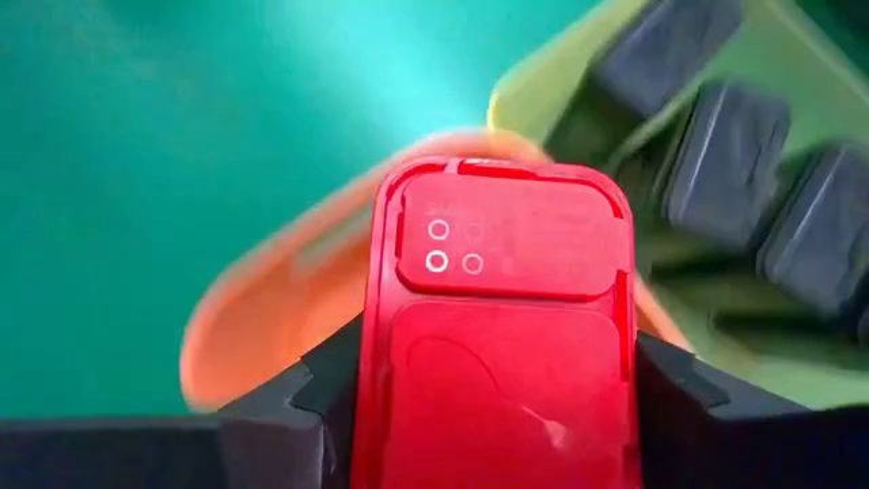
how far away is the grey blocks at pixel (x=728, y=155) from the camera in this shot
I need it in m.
0.148 m
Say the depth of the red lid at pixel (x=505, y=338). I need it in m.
0.073 m
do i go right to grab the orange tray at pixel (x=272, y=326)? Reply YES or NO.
NO
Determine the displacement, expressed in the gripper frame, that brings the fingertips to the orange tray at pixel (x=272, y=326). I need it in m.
left: 0.087 m, down: 0.049 m and forward: 0.079 m
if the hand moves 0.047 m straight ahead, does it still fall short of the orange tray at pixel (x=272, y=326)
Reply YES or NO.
YES
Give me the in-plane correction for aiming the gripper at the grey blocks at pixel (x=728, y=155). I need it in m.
right: 0.087 m and up: 0.032 m
